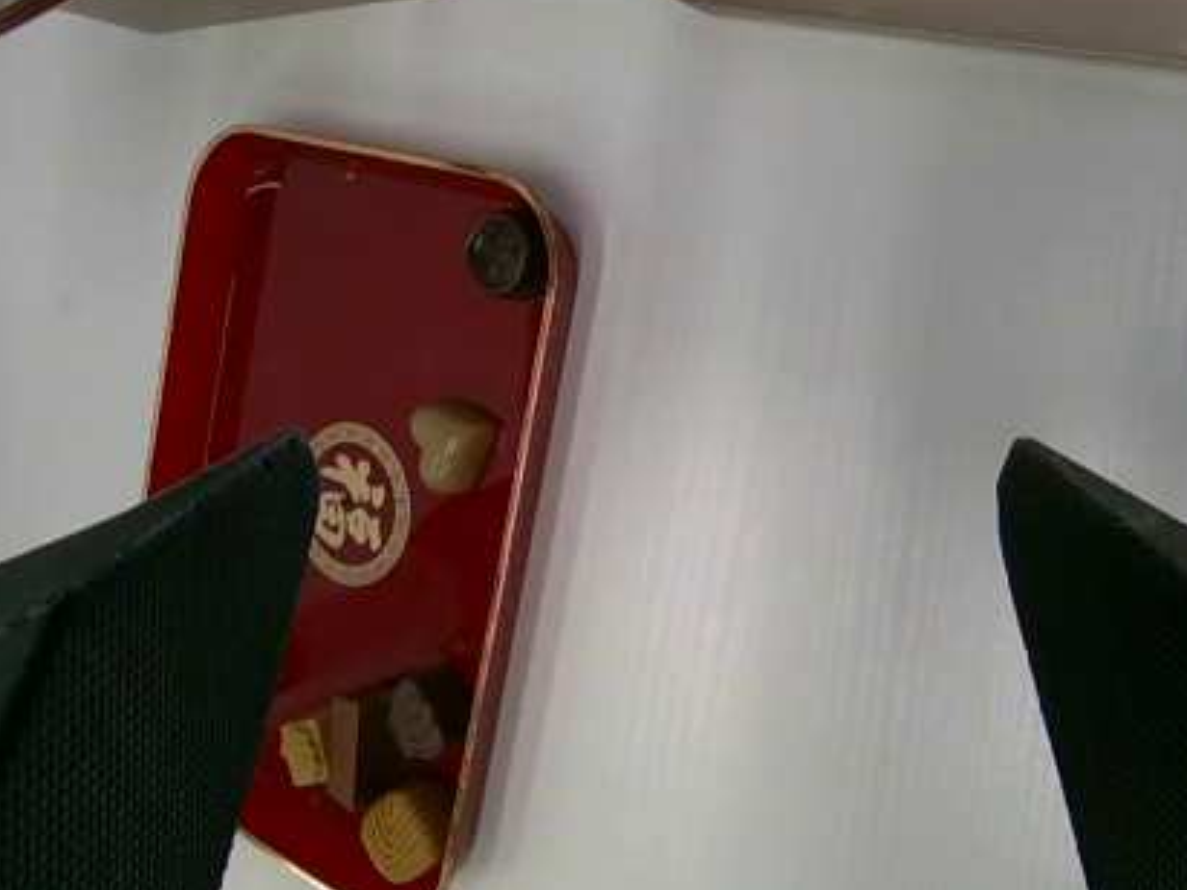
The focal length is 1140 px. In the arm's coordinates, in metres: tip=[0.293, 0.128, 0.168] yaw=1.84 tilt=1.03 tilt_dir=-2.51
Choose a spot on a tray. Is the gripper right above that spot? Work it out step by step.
Tray: at (324, 299)
Spot straight below the gripper: (978, 430)
Error right in the image ≈ -0.225 m
Error up in the image ≈ 0.040 m
Image right, in the arm's axes = (cos(yaw), sin(yaw)) = (cos(1.84), sin(1.84)) = (-0.266, 0.964)
Image up, in the arm's axes = (-sin(yaw), cos(yaw)) = (-0.964, -0.266)
Move = error right * image right + error up * image up = -0.225 * (-0.266, 0.964) + 0.040 * (-0.964, -0.266) = (0.021, -0.228) m
Target = tip + move = (0.293, 0.128) + (0.021, -0.228) = (0.314, -0.100) m
Distance to move = sqrt(0.021^2 + (-0.228)^2) = 0.229 m
Lined up (within 0.02 m)? 0.229 >= 0.02, so no
